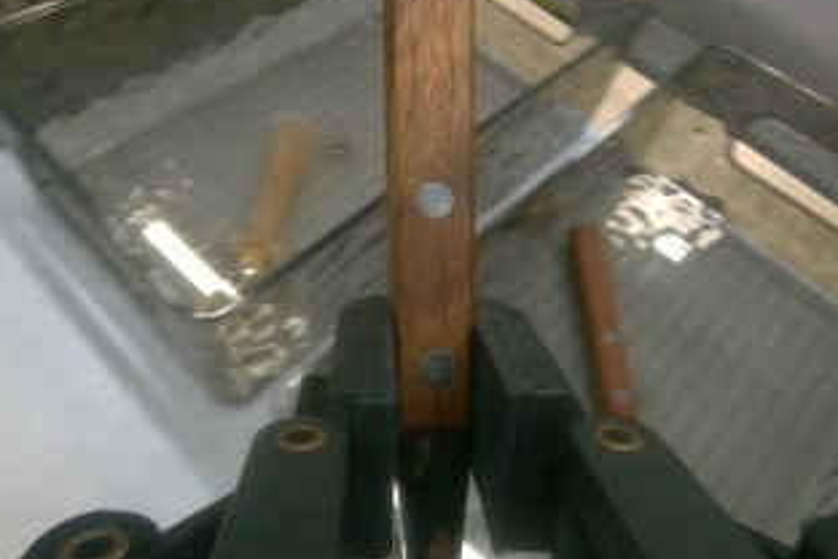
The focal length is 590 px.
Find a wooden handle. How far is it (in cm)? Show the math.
Pixel: (412, 95)
Edge pixels: (390, 208), (471, 208)
Apparent span = 471 - 390 = 81 px
Actual span ≈ 1.1 cm
Depth = focal length · actual span / apparent span = 590 · 1.1 / 81 = 8.0 cm
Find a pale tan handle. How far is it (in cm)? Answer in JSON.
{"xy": [291, 146], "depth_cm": 28.0}
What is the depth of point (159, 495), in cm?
21.3
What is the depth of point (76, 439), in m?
0.22
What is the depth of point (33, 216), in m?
0.27
